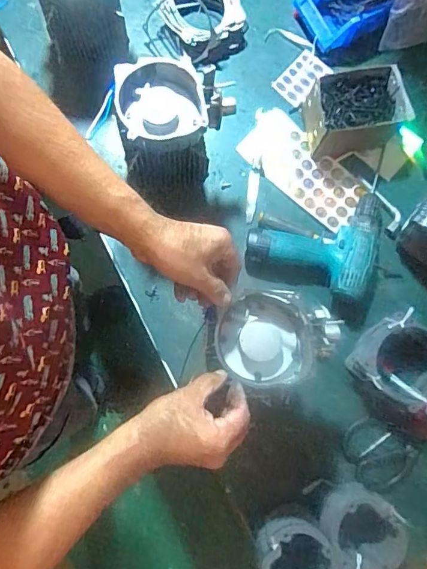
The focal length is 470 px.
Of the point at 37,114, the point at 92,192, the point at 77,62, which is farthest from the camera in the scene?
the point at 77,62

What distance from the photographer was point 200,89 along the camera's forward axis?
1.985 feet

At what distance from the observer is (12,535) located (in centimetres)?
38.5

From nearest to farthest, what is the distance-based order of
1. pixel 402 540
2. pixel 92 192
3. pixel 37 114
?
pixel 37 114
pixel 92 192
pixel 402 540

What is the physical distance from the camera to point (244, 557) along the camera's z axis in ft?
4.364

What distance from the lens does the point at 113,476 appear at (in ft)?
1.466

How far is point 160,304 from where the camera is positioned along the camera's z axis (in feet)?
2.507

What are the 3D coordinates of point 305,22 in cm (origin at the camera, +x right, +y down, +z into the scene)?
(16.5, -48.1, 85.1)

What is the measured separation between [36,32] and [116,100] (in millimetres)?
395

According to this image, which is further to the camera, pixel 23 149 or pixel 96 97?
pixel 96 97

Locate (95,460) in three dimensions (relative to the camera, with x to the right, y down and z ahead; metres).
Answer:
(-0.116, 0.169, 0.448)

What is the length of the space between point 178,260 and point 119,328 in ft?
3.103

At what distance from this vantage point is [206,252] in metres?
0.491

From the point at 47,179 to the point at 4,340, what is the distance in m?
0.168

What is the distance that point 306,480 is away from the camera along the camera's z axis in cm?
74.4

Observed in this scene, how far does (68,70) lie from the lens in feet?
2.450

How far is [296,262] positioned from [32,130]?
1.559 ft

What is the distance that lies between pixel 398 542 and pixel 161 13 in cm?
90.3

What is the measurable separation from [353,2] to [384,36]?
0.083m

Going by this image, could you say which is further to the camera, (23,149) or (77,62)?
(77,62)

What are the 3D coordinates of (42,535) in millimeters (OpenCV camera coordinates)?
(-147, 212, 393)

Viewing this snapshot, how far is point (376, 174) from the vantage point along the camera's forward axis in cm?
81.9
